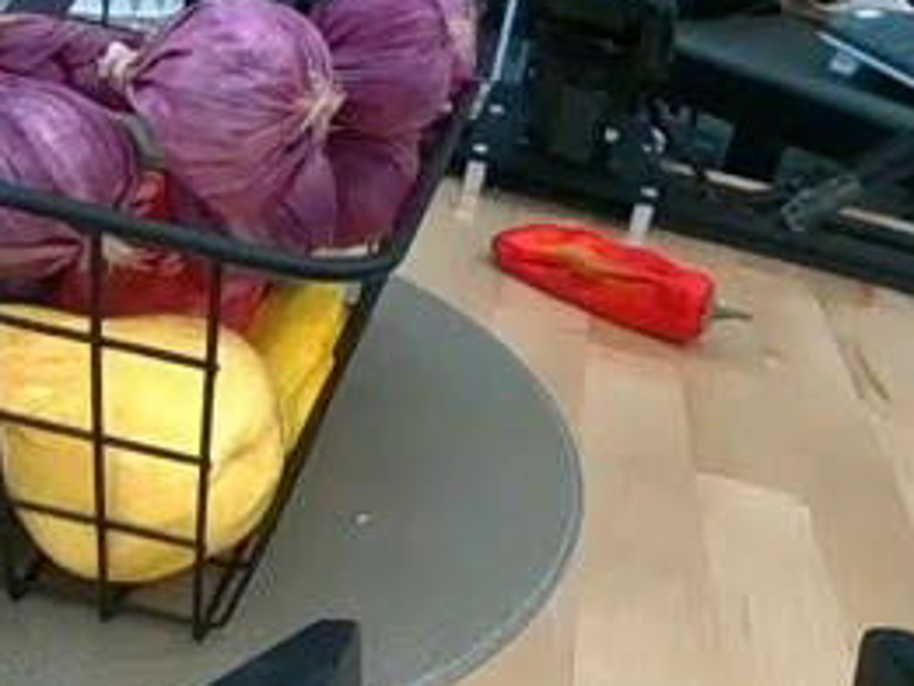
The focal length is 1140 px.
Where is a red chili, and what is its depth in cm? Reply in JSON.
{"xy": [614, 278], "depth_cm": 58.3}
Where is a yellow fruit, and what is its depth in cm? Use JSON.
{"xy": [155, 386], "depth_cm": 28.9}
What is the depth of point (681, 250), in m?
0.71
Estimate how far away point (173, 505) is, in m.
0.30
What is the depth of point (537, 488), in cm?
43.9
